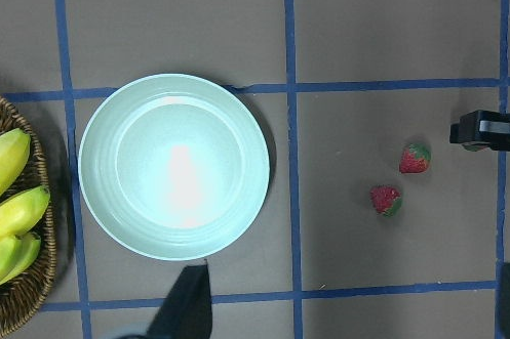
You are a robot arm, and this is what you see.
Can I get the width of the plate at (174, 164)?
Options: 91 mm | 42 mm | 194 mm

194 mm

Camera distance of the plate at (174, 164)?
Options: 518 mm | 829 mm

518 mm

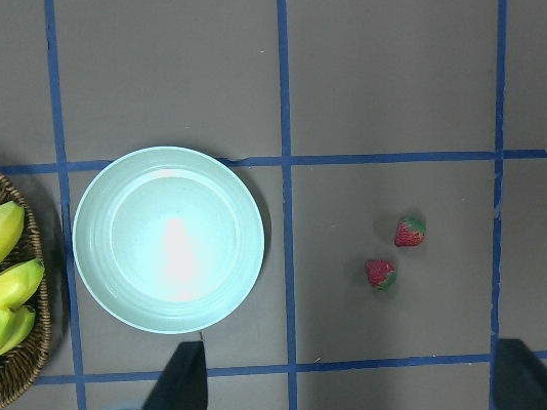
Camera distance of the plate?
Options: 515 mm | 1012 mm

515 mm

